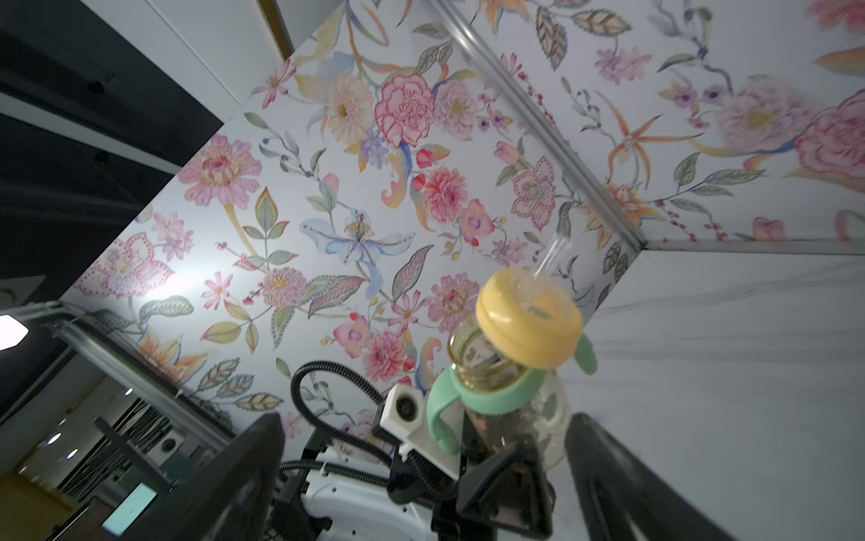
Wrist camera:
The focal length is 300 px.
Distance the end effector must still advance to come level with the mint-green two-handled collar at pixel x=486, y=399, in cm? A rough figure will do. 6
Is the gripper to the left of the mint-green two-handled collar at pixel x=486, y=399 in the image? Yes.
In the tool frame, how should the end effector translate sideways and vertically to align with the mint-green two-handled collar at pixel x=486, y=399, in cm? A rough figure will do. 4 to the right and 6 down
